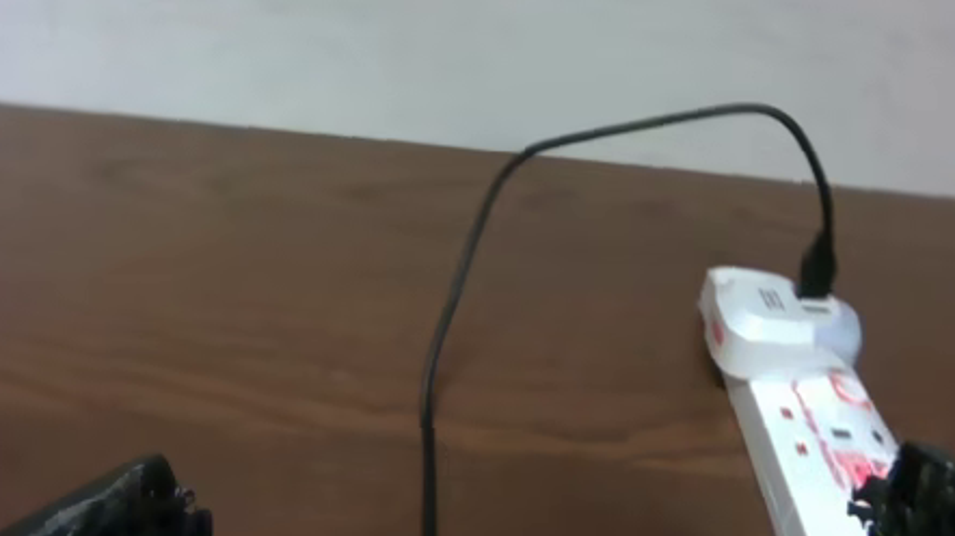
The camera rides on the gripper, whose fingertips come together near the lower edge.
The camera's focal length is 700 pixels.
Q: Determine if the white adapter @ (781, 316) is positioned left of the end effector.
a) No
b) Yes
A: a
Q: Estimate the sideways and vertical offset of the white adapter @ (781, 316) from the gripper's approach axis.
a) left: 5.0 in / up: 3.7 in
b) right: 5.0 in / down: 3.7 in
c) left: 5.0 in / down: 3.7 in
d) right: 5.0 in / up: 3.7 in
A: b
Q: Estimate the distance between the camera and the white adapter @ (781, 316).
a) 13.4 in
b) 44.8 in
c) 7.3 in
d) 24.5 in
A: a
